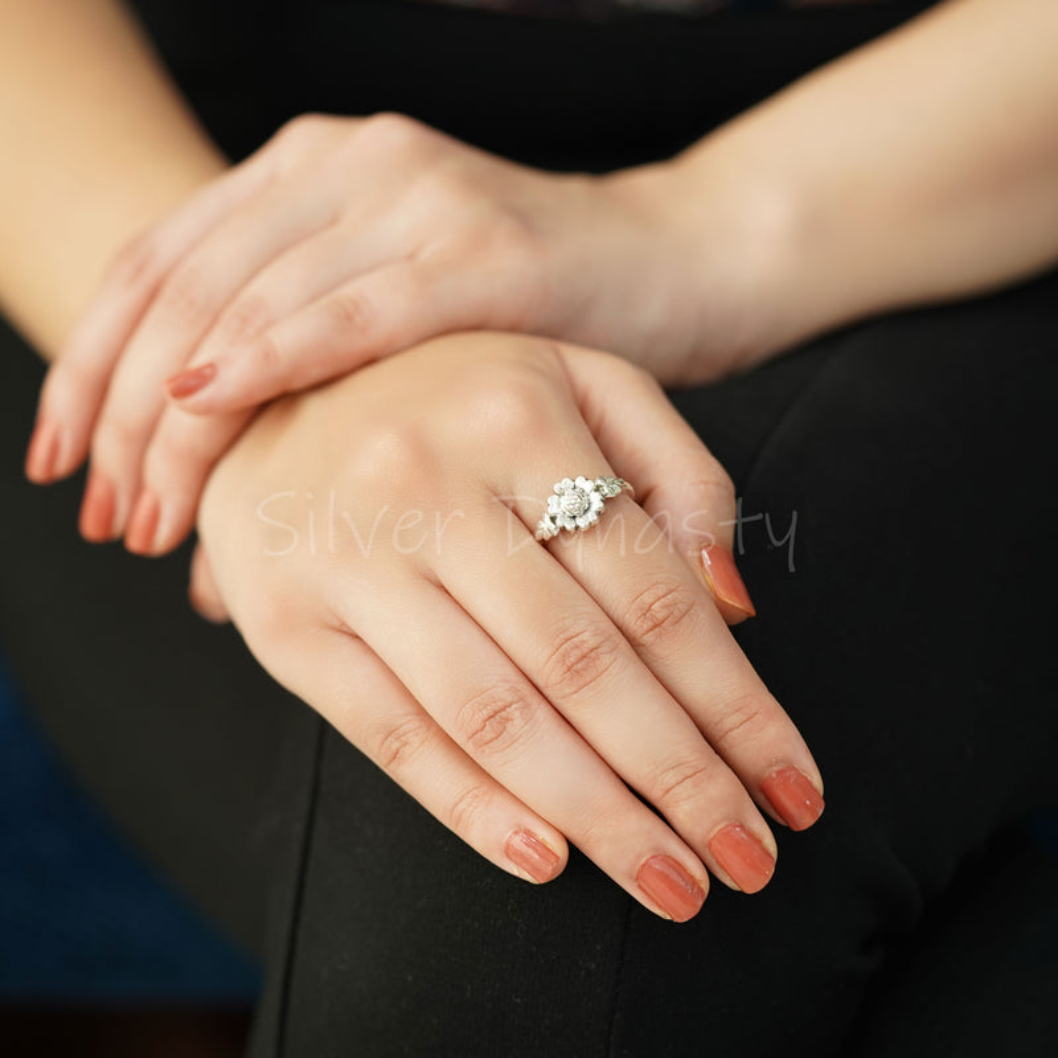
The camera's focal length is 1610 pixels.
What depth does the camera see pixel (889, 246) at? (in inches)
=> 14.8 inches
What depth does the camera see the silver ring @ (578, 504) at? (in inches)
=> 11.8 inches
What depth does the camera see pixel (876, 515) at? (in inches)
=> 12.7 inches
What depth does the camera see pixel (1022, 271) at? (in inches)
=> 15.2 inches
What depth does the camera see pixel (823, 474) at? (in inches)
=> 12.8 inches
